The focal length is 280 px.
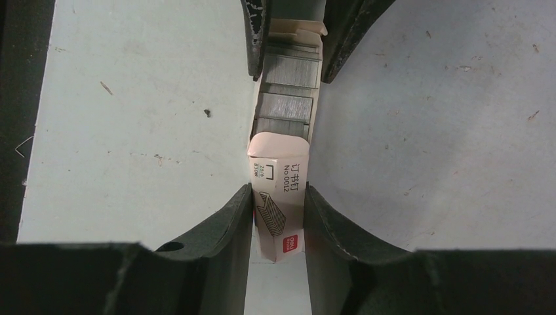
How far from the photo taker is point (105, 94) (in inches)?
5.07

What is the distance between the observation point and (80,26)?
11.9 cm

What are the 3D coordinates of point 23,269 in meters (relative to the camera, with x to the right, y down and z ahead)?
(-0.030, 0.013, 0.032)

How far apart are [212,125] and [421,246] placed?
151mm

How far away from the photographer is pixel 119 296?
3.1 cm

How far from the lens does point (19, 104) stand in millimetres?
140

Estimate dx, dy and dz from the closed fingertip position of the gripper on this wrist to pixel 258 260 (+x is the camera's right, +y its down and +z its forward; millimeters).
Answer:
(-11, 45, 20)

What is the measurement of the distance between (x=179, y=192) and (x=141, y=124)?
0.129 feet

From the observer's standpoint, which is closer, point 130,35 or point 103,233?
point 130,35

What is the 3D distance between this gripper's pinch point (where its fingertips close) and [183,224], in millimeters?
55

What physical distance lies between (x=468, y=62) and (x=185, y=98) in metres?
0.14

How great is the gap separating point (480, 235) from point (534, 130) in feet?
0.24

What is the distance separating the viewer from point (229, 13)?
0.12 meters

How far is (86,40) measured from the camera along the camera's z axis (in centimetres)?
12.1

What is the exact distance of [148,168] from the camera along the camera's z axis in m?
0.14

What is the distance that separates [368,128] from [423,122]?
31 millimetres

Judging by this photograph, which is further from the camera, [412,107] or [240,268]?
[412,107]

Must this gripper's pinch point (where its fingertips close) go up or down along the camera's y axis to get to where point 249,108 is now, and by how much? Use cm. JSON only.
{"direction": "up", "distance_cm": 4.1}

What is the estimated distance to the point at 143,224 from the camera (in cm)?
15.2

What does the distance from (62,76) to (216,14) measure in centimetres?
7.4

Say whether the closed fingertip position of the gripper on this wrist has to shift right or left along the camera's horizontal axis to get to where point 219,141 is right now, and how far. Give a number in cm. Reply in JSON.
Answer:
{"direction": "left", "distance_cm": 2.9}

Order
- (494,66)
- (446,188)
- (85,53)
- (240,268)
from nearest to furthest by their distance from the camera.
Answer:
(240,268), (85,53), (494,66), (446,188)

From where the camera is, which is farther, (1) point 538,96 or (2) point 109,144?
(1) point 538,96

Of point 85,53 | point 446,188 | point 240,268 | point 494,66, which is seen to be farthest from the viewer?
point 446,188

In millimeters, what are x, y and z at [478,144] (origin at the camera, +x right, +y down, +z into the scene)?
(115, -8, 163)

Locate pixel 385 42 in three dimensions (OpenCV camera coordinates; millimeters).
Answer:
(52, -56, 137)

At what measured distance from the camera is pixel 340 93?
143 mm
